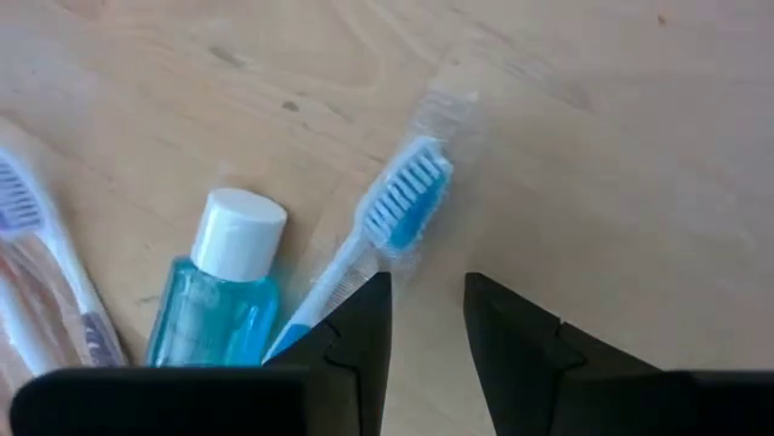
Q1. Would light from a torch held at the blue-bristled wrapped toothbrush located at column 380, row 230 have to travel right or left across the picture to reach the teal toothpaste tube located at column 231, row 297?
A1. left

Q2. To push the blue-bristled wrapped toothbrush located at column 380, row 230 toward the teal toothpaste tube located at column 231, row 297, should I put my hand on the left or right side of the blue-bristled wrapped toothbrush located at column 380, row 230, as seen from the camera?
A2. right

